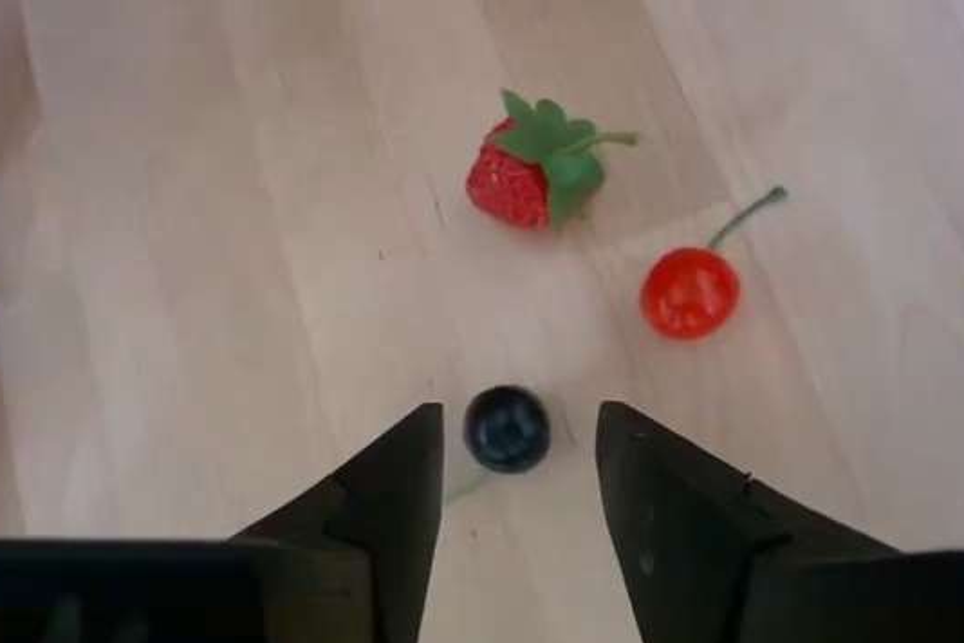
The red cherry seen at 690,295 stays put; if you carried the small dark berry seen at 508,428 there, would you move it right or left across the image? right
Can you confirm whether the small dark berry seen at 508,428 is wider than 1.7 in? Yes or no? No
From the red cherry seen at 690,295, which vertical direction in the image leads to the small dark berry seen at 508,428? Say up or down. down
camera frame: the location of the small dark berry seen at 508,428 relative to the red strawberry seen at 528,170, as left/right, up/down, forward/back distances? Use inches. left by 0.2, then down by 2.7, then back by 0.0
